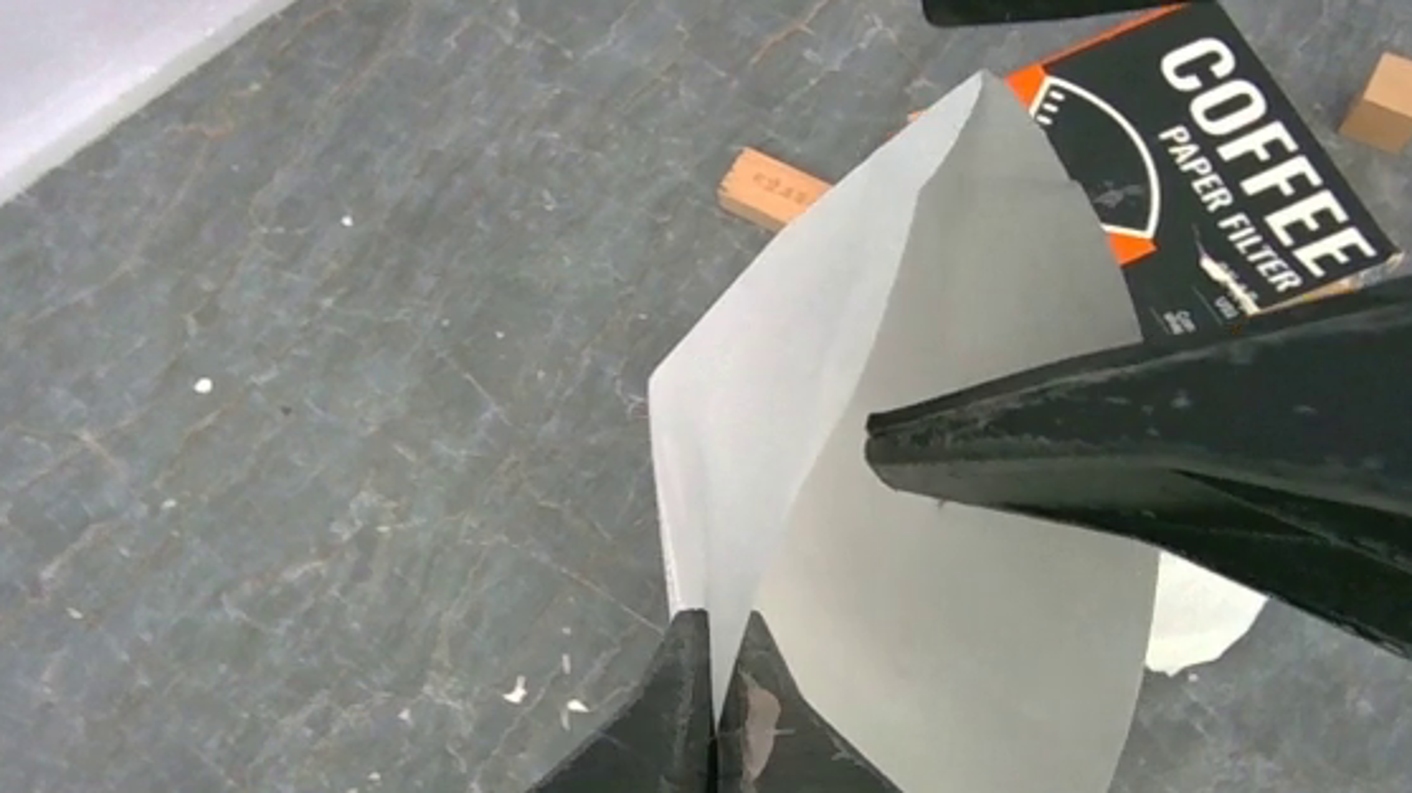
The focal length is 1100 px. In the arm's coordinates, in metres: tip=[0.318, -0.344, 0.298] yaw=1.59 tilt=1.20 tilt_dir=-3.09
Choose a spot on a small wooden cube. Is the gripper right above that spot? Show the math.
Small wooden cube: at (1390, 110)
Spot straight below the gripper: (801, 780)
Error right in the image ≈ 0.248 m
Error up in the image ≈ 0.256 m
Image right, in the arm's axes = (cos(yaw), sin(yaw)) = (cos(1.59), sin(1.59)) = (-0.019, 1.000)
Image up, in the arm's axes = (-sin(yaw), cos(yaw)) = (-1.000, -0.019)
Move = error right × image right + error up × image up = 0.248 × (-0.019, 1.000) + 0.256 × (-1.000, -0.019) = (-0.261, 0.243) m
New position = tip + move = (0.318, -0.344) + (-0.261, 0.243) = (0.057, -0.101) m
Distance to move = √((-0.261)² + 0.243²) = 0.357 m
Lined up (within 0.02 m)? 0.357 ≥ 0.02, so no
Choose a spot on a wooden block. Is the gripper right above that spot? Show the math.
Wooden block: at (771, 191)
Spot straight below the gripper: (801, 780)
Error right in the image ≈ -0.004 m
Error up in the image ≈ 0.242 m
Image right, in the arm's axes = (cos(yaw), sin(yaw)) = (cos(1.59), sin(1.59)) = (-0.019, 1.000)
Image up, in the arm's axes = (-sin(yaw), cos(yaw)) = (-1.000, -0.019)
Move = error right × image right + error up × image up = -0.004 × (-0.019, 1.000) + 0.242 × (-1.000, -0.019) = (-0.242, -0.009) m
New position = tip + move = (0.318, -0.344) + (-0.242, -0.009) = (0.076, -0.353) m
Distance to move = √((-0.242)² + (-0.009)²) = 0.242 m
Lined up (within 0.02 m)? 0.242 ≥ 0.02, so no
